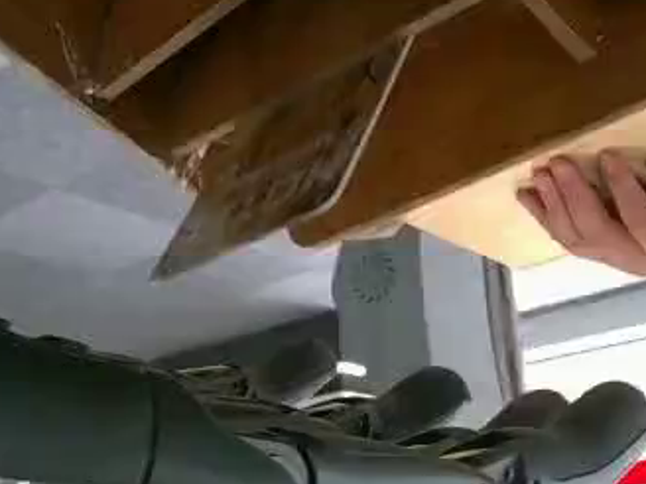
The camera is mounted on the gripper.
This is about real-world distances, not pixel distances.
est. distance point (14, 272) to point (158, 231): 0.6 meters.
point (95, 274) camera depth: 3.0 meters.
depth at point (158, 231): 2.6 meters.
excess range of point (257, 280) relative to point (520, 227): 2.5 meters.
which farther point (97, 233) vs point (607, 38): Point (97, 233).
Euclidean point (97, 233)–point (607, 38): 2.6 meters.
